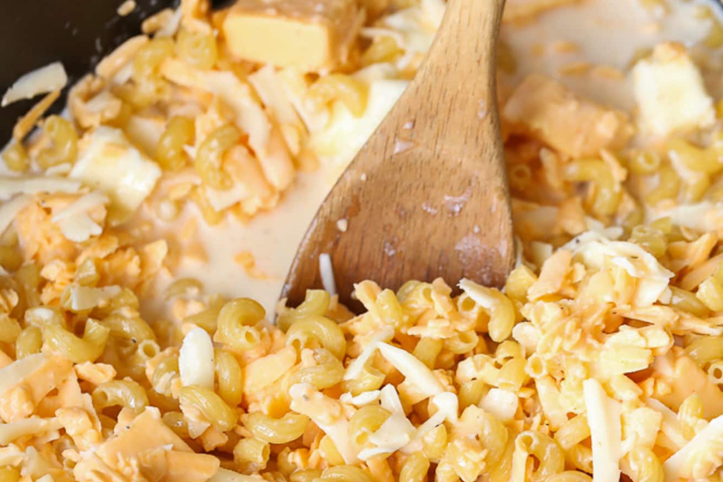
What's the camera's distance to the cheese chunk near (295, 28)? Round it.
Maybe 21 inches.
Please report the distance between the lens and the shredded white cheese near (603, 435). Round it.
19 inches or so.
